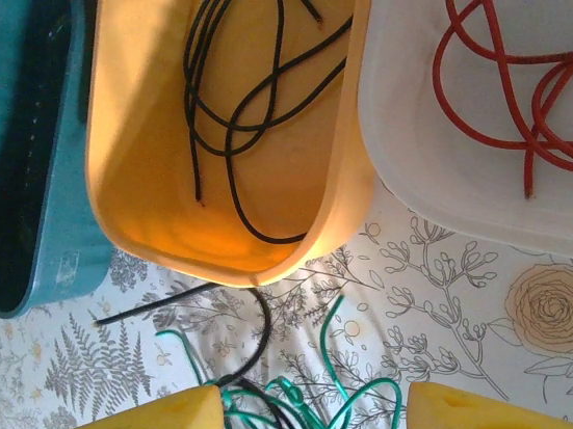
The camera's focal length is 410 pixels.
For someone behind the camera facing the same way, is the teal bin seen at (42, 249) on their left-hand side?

Yes

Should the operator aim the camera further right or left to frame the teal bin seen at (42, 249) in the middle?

Left

